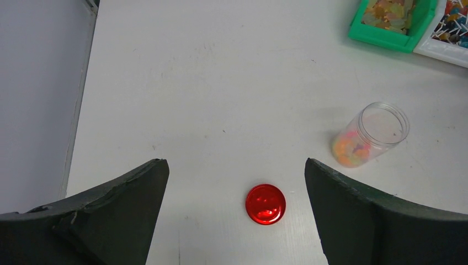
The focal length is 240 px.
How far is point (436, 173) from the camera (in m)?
0.39
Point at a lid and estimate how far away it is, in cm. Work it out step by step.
Location: (265, 203)
Opposite edges: (245, 204), (286, 204)
Apparent size = 286 − 245 = 41 px
Actual size ≈ 6.5 cm
Depth = focal length × actual size ÷ apparent size = 240 × 6.5 ÷ 41 = 38.0 cm
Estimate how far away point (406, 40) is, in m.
0.44
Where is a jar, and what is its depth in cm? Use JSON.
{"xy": [371, 134], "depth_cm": 30.5}
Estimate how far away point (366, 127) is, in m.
0.31
